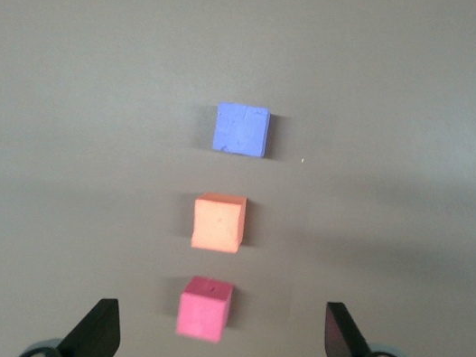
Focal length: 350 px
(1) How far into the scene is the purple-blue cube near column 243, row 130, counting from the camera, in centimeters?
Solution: Estimated at 42.5cm.
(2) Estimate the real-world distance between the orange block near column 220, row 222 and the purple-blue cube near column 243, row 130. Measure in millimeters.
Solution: It's about 118mm.
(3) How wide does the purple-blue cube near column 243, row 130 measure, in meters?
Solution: 0.064m or so.
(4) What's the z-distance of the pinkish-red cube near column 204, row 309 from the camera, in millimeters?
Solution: Roughly 462mm from the viewpoint.
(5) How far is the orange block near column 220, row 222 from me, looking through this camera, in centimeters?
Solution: I'd say 44.1cm.
